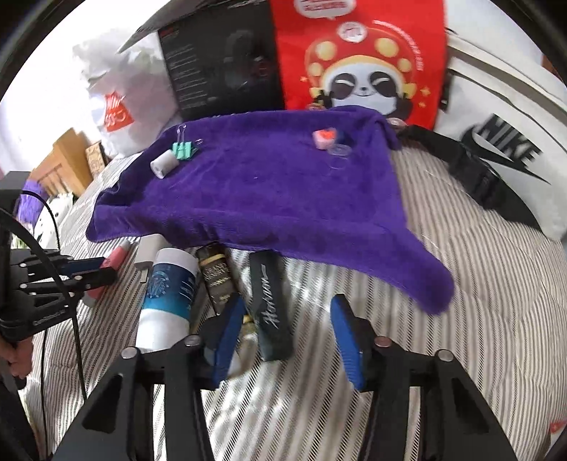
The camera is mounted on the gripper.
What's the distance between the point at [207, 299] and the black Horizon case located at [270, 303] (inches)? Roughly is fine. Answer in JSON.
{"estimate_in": 2}
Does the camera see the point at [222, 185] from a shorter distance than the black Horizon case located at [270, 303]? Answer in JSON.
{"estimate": false}
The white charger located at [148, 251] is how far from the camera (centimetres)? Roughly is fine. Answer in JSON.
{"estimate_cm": 16}
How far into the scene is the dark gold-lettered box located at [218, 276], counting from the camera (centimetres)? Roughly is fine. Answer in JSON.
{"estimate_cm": 15}
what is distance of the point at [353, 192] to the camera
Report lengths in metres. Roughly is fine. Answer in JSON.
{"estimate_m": 0.20}
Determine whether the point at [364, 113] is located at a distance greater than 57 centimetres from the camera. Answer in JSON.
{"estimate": false}
